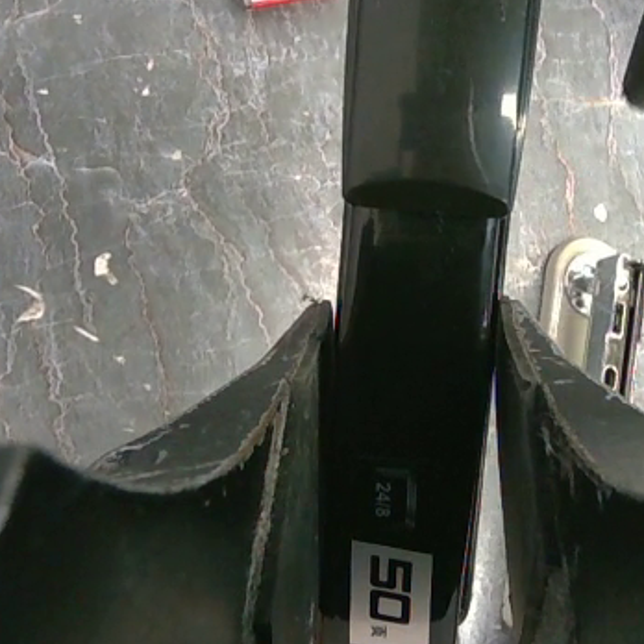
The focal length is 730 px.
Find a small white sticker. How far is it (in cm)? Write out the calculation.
Pixel: (389, 578)
Opposite edges: (352, 594), (430, 596)
Apparent span = √((430 − 352)² + (596 − 594)²) = 78 px
Real span ≈ 1.3 cm
Depth = focal length × real span / apparent span = 730 × 1.3 / 78 = 12.2 cm
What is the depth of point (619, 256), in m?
0.278
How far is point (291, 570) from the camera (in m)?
0.091
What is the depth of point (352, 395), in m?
0.113
